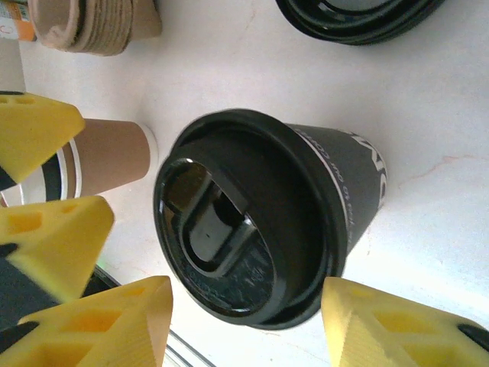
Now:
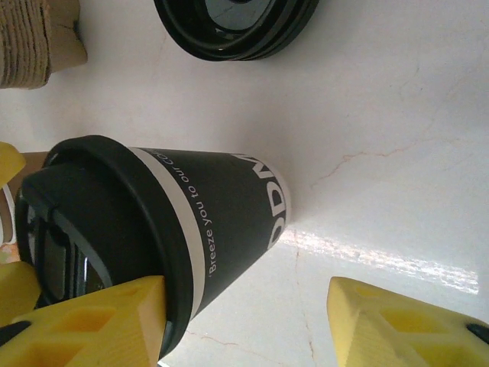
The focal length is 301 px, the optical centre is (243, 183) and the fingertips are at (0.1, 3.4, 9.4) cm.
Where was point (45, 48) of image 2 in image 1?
[129, 15]
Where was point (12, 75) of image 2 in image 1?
[96, 39]
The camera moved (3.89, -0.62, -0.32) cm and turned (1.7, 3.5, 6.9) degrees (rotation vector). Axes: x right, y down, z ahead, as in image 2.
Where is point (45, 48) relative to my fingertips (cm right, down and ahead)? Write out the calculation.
In image 1: (129, 15)
Lens distortion: small
With the camera's turn undone = (129, 15) rotated by (-1.7, -3.5, -6.9) degrees = (90, 38)
Shift in x = 90 − 45 = 45 px
Pixels from centre = 90 − 243 = -153 px
Depth = (focal length × move right − pixels from centre × move ahead) ÷ shift = (301 × 3.89 − (-153) × (-0.32)) ÷ 45 = (1170.89 − 48.96) ÷ 45 = 1121.93 ÷ 45 = 24.9 cm
Right of the camera ≈ -16.6 cm
Down from the camera ≈ -11.3 cm
Offset = (right, down, depth) − fingertips = (-16.6, -11.3, 24.9) − (0.1, 3.4, 9.4) = (-16.7, -14.7, 15.5) cm
Between the fingers? no
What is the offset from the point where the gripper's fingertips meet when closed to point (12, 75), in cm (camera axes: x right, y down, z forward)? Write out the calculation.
In image 1: (96, 39)
Lens distortion: small
With the camera's turn undone = (96, 39) rotated by (-1.7, -3.5, -6.9) degrees = (58, 65)
Shift in x = 58 − 12 = 46 px
Pixels from centre = 58 − 243 = -185 px
Depth = (focal length × move right − pixels from centre × move ahead) ÷ shift = (301 × 3.89 − (-185) × (-0.32)) ÷ 46 = (1170.89 − 59.2) ÷ 46 = 1111.69 ÷ 46 = 24.2 cm
Right of the camera ≈ -18.8 cm
Down from the camera ≈ -8.8 cm
Offset = (right, down, depth) − fingertips = (-18.8, -8.8, 24.2) − (0.1, 3.4, 9.4) = (-18.9, -12.2, 14.8) cm
Between the fingers? no
